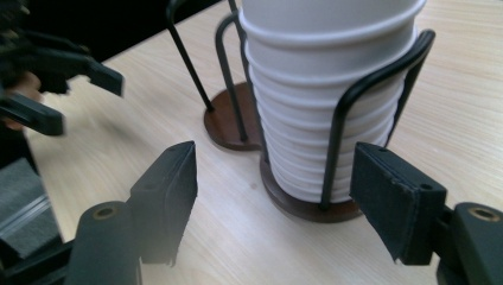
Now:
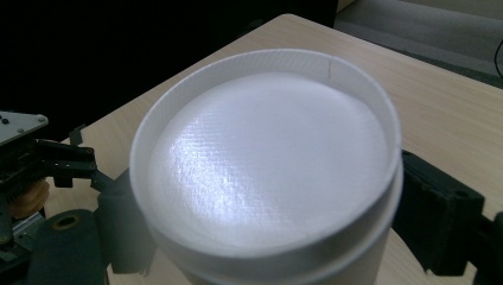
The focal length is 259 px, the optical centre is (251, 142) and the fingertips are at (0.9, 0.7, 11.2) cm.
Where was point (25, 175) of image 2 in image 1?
[16, 56]
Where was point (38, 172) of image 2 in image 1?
[31, 57]
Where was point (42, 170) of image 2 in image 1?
[34, 56]
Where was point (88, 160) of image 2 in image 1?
[83, 53]
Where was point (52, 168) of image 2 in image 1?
[45, 55]
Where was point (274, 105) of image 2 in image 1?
out of view
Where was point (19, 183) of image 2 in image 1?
[9, 62]
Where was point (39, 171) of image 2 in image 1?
[32, 57]
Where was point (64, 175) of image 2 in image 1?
[57, 67]
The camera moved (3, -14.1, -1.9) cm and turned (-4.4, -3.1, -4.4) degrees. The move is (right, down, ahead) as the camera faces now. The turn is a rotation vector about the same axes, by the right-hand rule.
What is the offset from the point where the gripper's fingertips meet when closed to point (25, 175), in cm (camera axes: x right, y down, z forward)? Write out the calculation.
Match in image 1: (16, 56)
Lens distortion: small
With the camera's turn undone = (16, 56) rotated by (4.4, 3.1, 4.4) degrees = (41, 21)
Parallax in y = 21 - 175 = -154 px
Pixels from centre = 21 - 142 = -121 px
Depth = (focal length * move down - pixels from centre * move ahead) / parallax = (259 * (-14.1) - (-121) * (-1.9)) / (-154) = (-3651.9 - 229.9) / (-154) = -3881.8 / (-154) = 25.2 cm
Right of the camera: about -22.2 cm
Down from the camera: about 3.3 cm
From the fingertips = (right, down, depth) - fingertips = (-22.2, 3.3, 25.2) - (0.9, 0.7, 11.2) = (-23.1, 2.6, 14.0) cm
Between the fingers? no
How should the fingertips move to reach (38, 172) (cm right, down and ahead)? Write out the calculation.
Match in image 1: (31, 57)
Lens distortion: small
With the camera's turn undone = (31, 57) rotated by (4.4, 3.1, 4.4) degrees = (56, 22)
Parallax in y = 22 - 172 = -150 px
Pixels from centre = 22 - 142 = -120 px
Depth = (focal length * move down - pixels from centre * move ahead) / parallax = (259 * (-14.1) - (-120) * (-1.9)) / (-150) = (-3651.9 - 228) / (-150) = -3879.9 / (-150) = 25.9 cm
Right of the camera: about -21.5 cm
Down from the camera: about 3.1 cm
From the fingertips = (right, down, depth) - fingertips = (-21.5, 3.1, 25.9) - (0.9, 0.7, 11.2) = (-22.4, 2.4, 14.7) cm
Between the fingers? no
